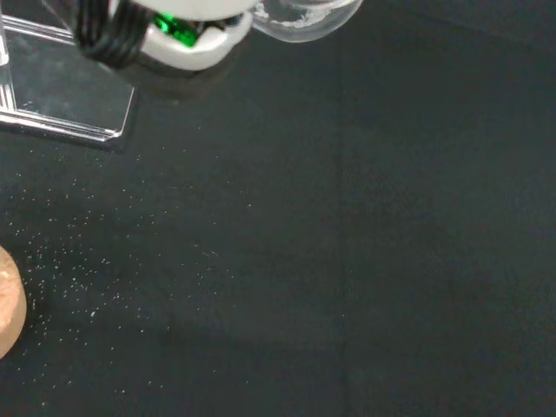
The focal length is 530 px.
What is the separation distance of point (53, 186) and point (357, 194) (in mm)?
231

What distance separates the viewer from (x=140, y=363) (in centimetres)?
32.2

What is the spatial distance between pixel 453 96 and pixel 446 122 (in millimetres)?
42

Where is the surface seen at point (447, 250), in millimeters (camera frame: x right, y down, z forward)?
(136, 34, 432)

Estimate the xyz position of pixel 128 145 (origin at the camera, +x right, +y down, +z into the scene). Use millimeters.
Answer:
(-116, -49, 405)

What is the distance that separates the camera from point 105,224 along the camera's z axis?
365 millimetres

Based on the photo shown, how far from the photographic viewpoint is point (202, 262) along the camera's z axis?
1.208 ft

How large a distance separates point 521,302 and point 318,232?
6.77 inches

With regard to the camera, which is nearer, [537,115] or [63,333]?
[63,333]

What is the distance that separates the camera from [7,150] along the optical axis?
375 millimetres

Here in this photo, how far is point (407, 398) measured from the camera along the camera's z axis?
13.99 inches

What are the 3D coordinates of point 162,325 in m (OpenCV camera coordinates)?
(-0.075, 0.074, 0.337)

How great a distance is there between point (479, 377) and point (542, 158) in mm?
254

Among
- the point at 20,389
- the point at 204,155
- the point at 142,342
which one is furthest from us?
the point at 204,155

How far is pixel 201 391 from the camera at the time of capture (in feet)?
1.058

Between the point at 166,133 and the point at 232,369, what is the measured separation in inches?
7.58

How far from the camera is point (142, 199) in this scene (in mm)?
383

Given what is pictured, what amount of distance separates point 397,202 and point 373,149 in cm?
5.7

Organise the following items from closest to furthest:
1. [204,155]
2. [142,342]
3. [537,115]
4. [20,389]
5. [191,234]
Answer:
[20,389] → [142,342] → [191,234] → [204,155] → [537,115]

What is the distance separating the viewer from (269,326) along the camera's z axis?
35.6cm

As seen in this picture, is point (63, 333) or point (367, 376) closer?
point (63, 333)

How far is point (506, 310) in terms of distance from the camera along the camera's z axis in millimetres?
416

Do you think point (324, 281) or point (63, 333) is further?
point (324, 281)
